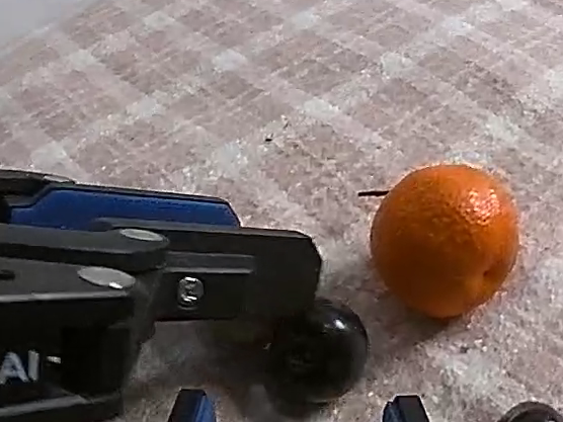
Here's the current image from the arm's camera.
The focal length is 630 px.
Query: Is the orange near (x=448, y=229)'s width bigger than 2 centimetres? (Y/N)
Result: Y
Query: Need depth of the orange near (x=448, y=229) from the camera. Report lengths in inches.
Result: About 5.5 inches from the camera.
